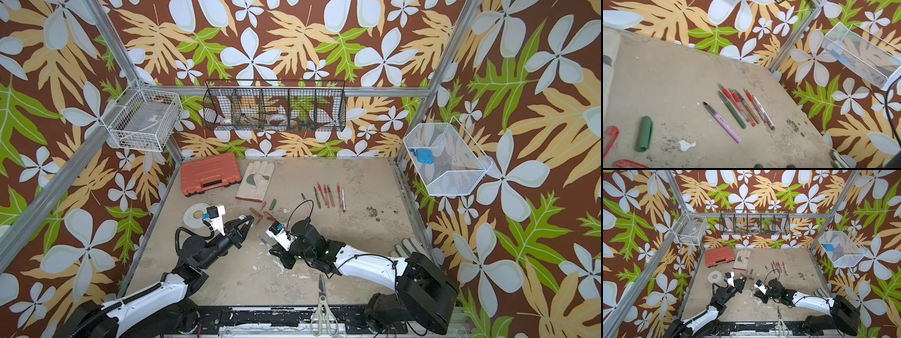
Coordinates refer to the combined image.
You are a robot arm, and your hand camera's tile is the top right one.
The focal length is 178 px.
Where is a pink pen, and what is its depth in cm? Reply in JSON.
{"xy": [726, 125], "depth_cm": 40.2}
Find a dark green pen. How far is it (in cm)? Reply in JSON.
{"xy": [734, 111], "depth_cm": 45.9}
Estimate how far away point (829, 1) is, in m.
0.847
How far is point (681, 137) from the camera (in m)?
0.321
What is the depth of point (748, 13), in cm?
67.7
